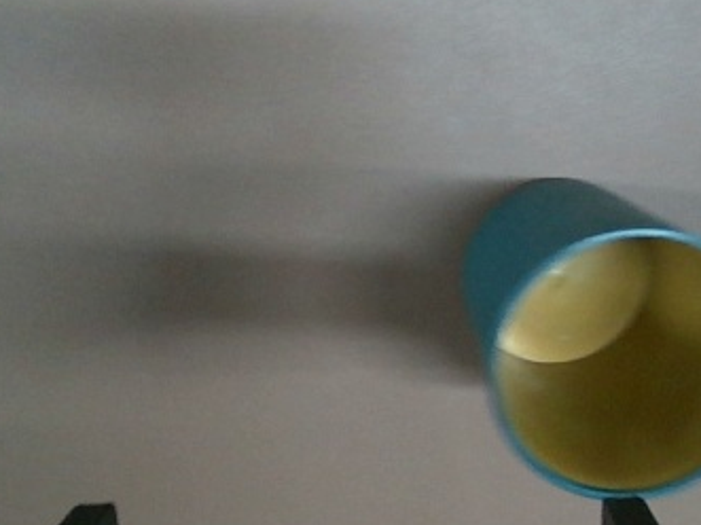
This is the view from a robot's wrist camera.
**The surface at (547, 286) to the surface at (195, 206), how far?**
5.5 inches.

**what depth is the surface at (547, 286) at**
12.5 inches.

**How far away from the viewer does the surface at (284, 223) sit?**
12.5 inches.

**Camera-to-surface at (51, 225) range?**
12.5 inches.

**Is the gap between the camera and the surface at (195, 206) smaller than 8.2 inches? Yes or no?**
No.

